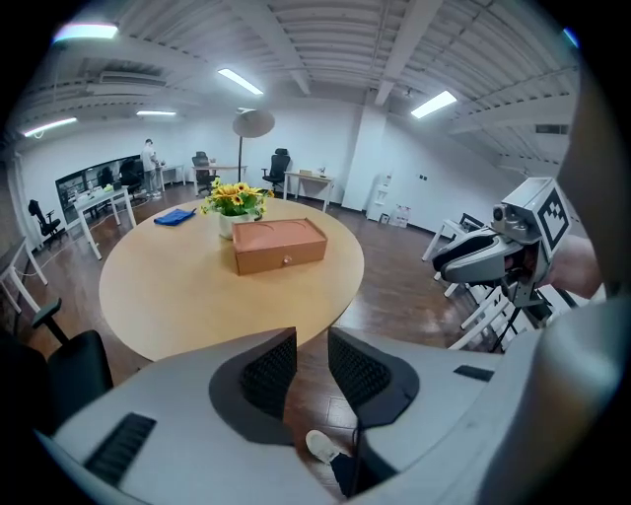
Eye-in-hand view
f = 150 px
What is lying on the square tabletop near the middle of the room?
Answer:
The tabletop is round, not square; it holds a box, flowers and a folded item.
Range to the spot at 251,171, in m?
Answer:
Roughly 3.39 m.
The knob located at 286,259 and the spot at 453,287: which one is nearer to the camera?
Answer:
The knob located at 286,259 sits closer.
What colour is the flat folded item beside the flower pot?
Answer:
Blue
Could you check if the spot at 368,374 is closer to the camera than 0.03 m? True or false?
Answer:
false
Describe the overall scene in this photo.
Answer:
A wide-angle view shows a large indoor room with a wooden table holding a box, a pot of flowers and a folded item. Desks, office chairs and a standing person are in the background. Gripper jaws are in the foreground, and another handheld device is on the right.
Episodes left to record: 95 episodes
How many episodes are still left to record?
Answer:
95 episodes
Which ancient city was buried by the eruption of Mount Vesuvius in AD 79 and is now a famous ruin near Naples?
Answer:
The city was Pompeii.
